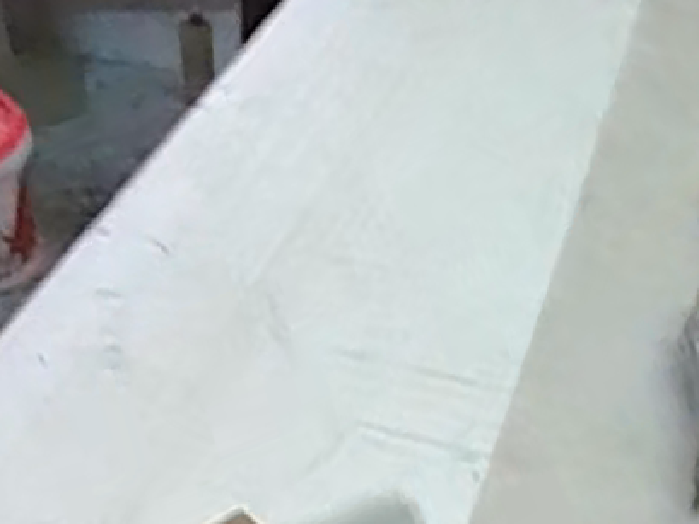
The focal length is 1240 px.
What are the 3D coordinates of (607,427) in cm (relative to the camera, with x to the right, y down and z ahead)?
(14.2, 9.1, 67.1)

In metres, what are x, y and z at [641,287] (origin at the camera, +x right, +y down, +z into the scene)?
(0.182, 0.016, 0.766)

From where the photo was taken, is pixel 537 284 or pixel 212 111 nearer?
pixel 537 284

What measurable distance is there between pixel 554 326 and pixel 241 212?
8.88 inches

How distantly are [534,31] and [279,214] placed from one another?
33.3 cm

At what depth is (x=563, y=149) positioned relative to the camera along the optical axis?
2.984ft

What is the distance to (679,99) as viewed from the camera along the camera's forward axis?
967 millimetres

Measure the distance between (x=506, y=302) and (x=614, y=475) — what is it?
150 millimetres

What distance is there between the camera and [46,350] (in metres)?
0.72

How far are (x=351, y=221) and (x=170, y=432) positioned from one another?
218 mm

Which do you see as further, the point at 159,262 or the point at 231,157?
the point at 231,157

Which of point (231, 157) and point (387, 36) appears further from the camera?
point (387, 36)

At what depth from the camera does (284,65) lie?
3.148 feet

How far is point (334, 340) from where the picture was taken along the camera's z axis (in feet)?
2.33

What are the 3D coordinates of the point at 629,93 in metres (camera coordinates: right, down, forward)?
(0.220, -0.133, 0.974)

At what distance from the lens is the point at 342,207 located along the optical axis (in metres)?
0.84

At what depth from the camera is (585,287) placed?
77.5cm

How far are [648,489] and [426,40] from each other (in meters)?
0.50

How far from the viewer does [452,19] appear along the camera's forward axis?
1.06m

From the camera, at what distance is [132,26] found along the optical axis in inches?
106.39

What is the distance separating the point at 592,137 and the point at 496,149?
7.8 centimetres

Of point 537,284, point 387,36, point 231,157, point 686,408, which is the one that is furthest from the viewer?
point 387,36

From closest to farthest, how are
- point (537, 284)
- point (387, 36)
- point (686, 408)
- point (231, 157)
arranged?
point (686, 408)
point (537, 284)
point (231, 157)
point (387, 36)
